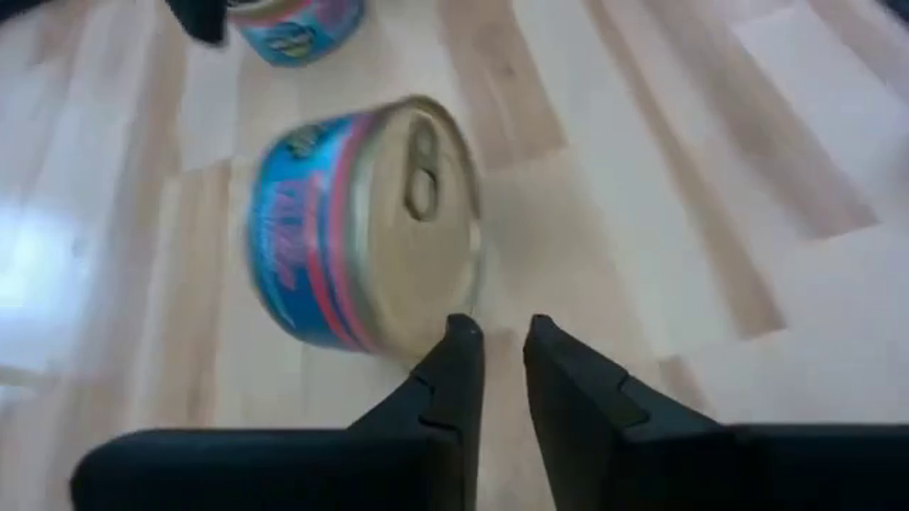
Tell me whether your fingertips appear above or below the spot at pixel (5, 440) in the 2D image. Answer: Above
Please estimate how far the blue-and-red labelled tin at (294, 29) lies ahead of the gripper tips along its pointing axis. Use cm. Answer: 19.6 centimetres
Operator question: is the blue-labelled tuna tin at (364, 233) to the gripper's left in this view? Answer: Yes
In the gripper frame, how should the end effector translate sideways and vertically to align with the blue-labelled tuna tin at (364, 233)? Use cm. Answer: Left by 3.5 centimetres, up by 2.1 centimetres
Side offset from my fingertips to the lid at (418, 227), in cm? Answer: Left by 2.3 centimetres
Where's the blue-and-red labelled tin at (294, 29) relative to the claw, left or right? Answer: Left
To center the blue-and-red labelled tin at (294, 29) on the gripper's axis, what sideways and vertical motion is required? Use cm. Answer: Left by 10.5 centimetres, up by 9.1 centimetres
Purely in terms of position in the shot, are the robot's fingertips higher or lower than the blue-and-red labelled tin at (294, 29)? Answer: Lower
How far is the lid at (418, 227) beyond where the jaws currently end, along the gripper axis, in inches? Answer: 1.5 inches
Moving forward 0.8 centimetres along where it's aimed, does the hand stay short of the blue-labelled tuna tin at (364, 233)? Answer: Yes
